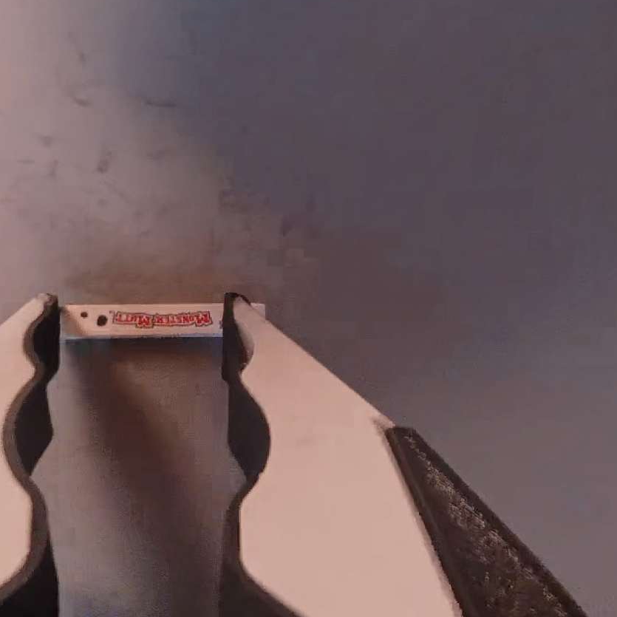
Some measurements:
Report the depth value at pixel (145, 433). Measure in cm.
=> 15.1 cm
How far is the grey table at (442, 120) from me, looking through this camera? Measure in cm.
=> 19.1 cm
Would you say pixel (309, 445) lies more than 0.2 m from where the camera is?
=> No
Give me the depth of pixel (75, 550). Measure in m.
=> 0.140 m
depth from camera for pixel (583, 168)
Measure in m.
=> 0.202 m
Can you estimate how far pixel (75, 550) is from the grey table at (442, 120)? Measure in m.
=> 0.157 m
